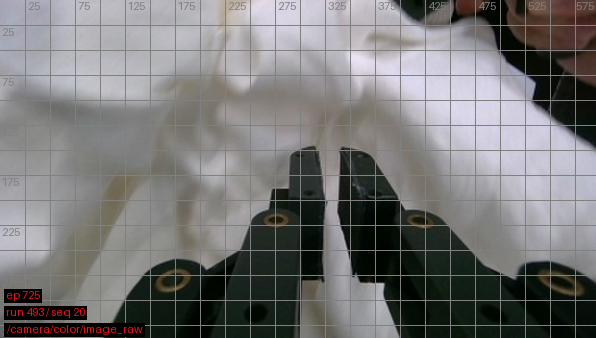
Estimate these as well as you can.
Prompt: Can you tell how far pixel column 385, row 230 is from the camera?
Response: roughly 8.1 cm

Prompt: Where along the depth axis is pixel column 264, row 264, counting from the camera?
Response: roughly 6.1 cm

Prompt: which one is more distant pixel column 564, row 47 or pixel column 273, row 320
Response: pixel column 564, row 47

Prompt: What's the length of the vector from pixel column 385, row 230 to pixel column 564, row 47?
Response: roughly 17.9 cm

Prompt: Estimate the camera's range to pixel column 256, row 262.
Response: roughly 6.1 cm

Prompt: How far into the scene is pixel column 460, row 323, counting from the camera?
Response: roughly 4.5 cm

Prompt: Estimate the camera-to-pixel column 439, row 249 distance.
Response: roughly 6.2 cm

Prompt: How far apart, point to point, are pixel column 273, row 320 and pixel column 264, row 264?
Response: roughly 1.3 cm

